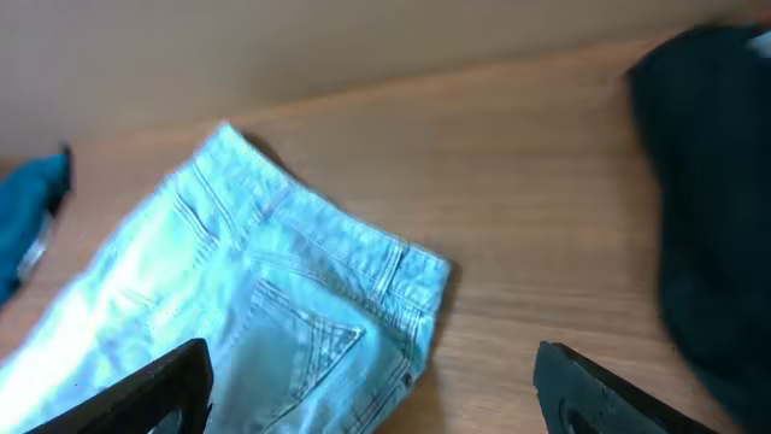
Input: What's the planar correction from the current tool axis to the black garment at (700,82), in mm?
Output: It's 172 millimetres to the right and 50 millimetres up in the gripper's frame.
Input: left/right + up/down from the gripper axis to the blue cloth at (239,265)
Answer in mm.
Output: The alignment correction needed for the blue cloth at (239,265) in the gripper's frame is 137 millimetres to the left and 126 millimetres down.
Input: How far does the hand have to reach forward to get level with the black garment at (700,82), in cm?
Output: That'd be 15.1 centimetres.
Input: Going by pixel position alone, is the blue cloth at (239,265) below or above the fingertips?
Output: In the 2D image, the blue cloth at (239,265) is above the fingertips.
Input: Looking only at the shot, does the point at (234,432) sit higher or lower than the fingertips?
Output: In the shot, the point at (234,432) appears lower than the fingertips.
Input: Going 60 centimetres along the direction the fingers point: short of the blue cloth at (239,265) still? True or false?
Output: False
